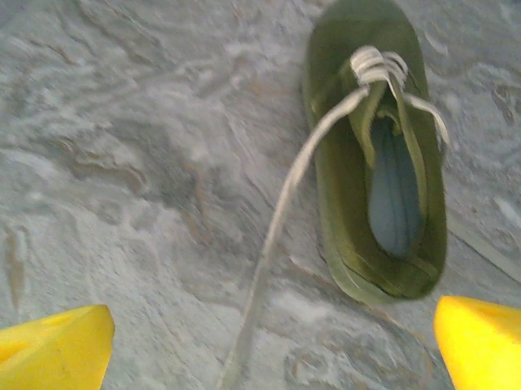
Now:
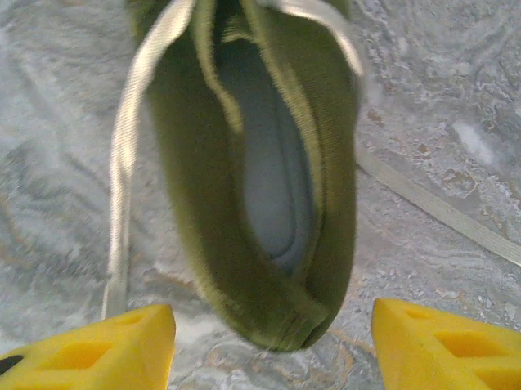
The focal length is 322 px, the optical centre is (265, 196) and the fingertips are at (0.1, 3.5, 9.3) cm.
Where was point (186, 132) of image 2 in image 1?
[342, 164]
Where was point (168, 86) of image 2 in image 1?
[334, 137]
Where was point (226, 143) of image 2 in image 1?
[364, 174]
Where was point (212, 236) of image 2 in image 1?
[352, 225]
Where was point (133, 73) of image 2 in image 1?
[319, 127]
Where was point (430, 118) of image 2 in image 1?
[478, 193]
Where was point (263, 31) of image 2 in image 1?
[404, 112]
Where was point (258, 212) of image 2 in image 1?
[375, 222]
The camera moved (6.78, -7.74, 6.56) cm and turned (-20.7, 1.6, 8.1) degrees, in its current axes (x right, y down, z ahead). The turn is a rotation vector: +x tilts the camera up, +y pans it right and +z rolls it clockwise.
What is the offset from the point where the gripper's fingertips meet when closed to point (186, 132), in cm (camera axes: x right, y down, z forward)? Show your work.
In image 1: (342, 164)
Lens distortion: small
Corrected for the turn = (342, 164) rotated by (20.7, -1.6, -8.1) degrees = (326, 26)
Parallax in x = 326 - 186 = 140 px
Pixels from centre = 326 - 265 = 61 px
Depth = (focal length * move right - pixels from centre * move ahead) / parallax = (322 * 6.78 - 61 * 6.56) / 140 = (2183.16 - 400.16) / 140 = 1783 / 140 = 12.7 cm
Right of the camera = (x - centre x) * depth / focal length = (186 - 265) * 12.7 / 322 = -3.1 cm
Down from the camera = (y - centre y) * depth / focal length = (132 - 196) * 12.7 / 322 = -2.5 cm
Offset = (right, down, depth) - fingertips = (-3.1, -2.5, 12.7) - (0.1, 3.5, 9.3) = (-3.2, -6.0, 3.4) cm
Would the fingertips close on that exact spot? no
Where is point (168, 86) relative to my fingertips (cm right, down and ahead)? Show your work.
In image 1: (334, 137)
Lens distortion: small
Corrected for the turn = (334, 137) rotated by (20.7, -1.6, -8.1) degrees = (315, -8)
Parallax in x = 315 - 168 = 147 px
Pixels from centre = 315 - 265 = 50 px
Depth = (focal length * move right - pixels from centre * move ahead) / parallax = (322 * 6.78 - 50 * 6.56) / 147 = (2183.16 - 328) / 147 = 1855.16 / 147 = 12.6 cm
Right of the camera = (x - centre x) * depth / focal length = (168 - 265) * 12.6 / 322 = -3.8 cm
Down from the camera = (y - centre y) * depth / focal length = (86 - 196) * 12.6 / 322 = -4.3 cm
Offset = (right, down, depth) - fingertips = (-3.8, -4.3, 12.6) - (0.1, 3.5, 9.3) = (-3.9, -7.8, 3.3) cm
Would the fingertips close on that exact spot? no
